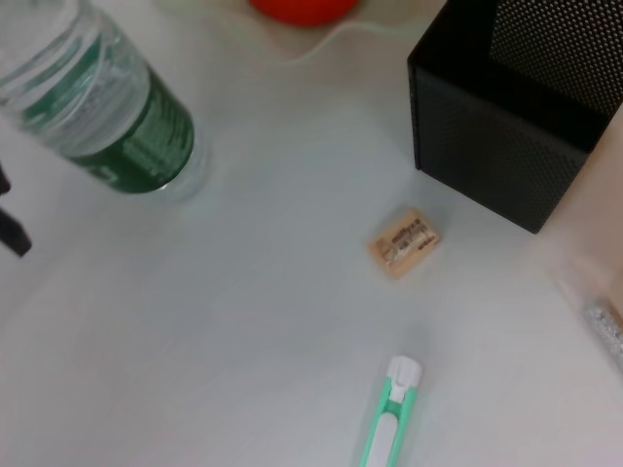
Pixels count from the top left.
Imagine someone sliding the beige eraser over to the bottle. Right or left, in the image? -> Left
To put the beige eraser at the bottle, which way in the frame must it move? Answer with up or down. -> Up
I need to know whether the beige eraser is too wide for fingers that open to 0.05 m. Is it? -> No
